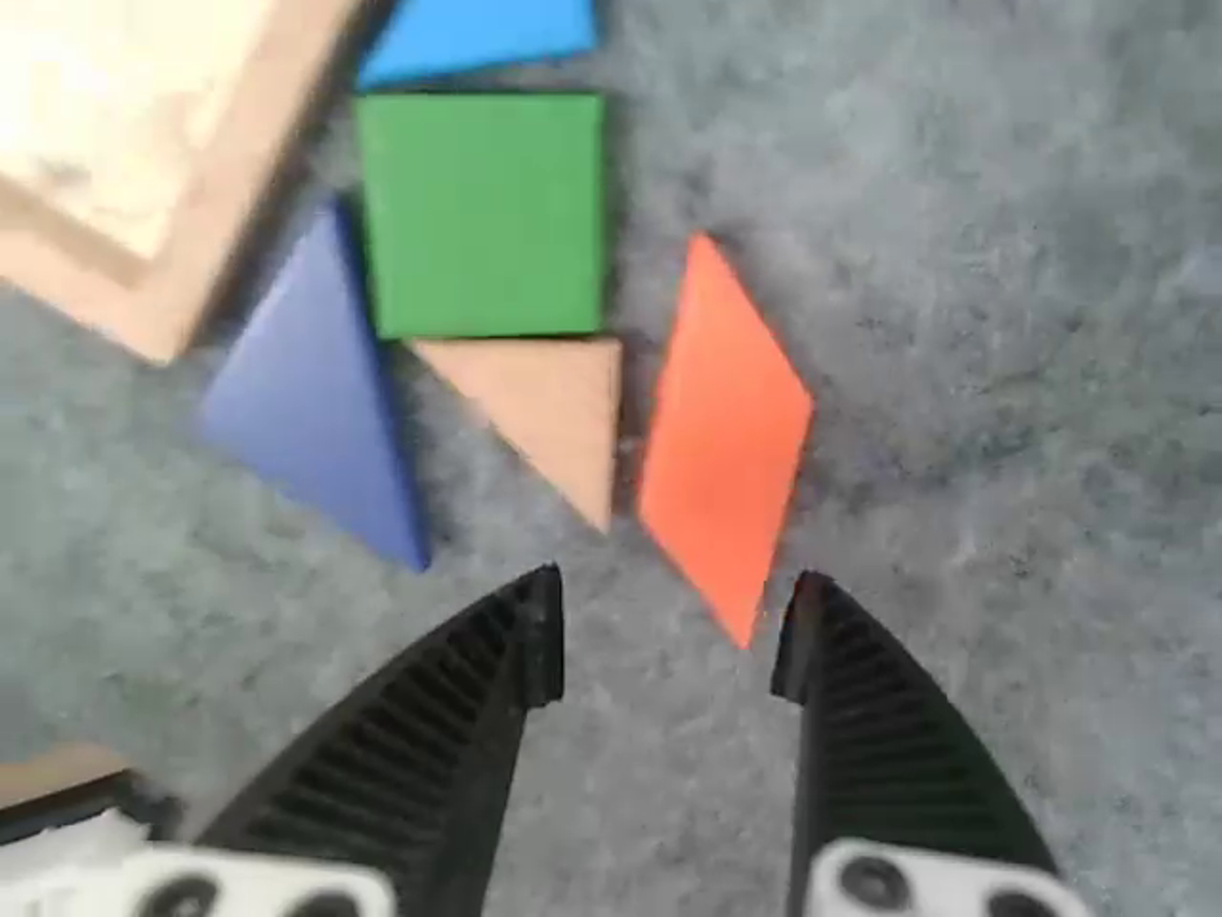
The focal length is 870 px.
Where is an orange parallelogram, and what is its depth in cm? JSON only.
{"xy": [720, 461], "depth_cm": 14.6}
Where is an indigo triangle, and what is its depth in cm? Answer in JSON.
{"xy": [316, 411], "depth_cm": 14.4}
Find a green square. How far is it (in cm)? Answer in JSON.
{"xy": [480, 211], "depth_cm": 13.3}
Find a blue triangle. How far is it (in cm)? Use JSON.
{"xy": [480, 35], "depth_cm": 12.4}
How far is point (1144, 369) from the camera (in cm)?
15.3
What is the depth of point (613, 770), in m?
0.185
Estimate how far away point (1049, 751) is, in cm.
18.6
